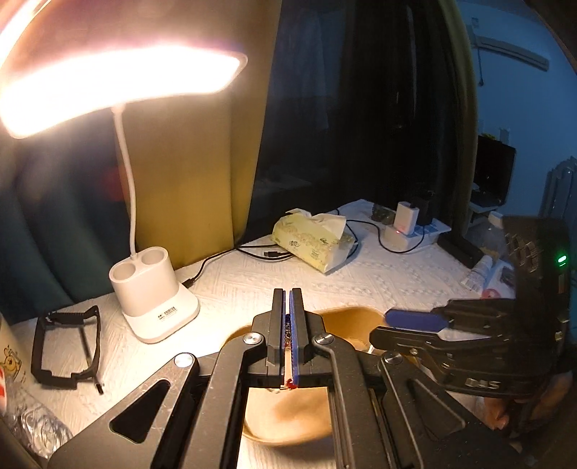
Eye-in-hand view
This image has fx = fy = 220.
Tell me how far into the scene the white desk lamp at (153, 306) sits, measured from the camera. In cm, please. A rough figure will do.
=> 24 centimeters.
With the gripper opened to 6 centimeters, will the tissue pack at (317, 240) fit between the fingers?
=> No.
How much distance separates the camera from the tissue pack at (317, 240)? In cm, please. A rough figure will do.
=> 34 centimeters.
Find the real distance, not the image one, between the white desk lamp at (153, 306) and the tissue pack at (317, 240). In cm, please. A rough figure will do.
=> 26 centimeters.
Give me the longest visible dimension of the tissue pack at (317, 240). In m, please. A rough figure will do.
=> 0.12 meters.
